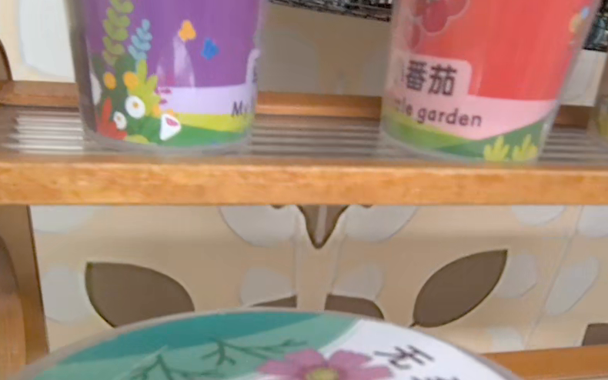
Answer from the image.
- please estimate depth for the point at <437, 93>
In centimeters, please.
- 16.4 centimeters
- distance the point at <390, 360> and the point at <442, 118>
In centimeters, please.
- 9.6 centimeters
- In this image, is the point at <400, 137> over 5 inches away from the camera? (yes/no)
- yes
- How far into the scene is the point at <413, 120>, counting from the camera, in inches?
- 6.7 inches
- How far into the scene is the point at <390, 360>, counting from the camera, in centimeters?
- 8.5 centimeters
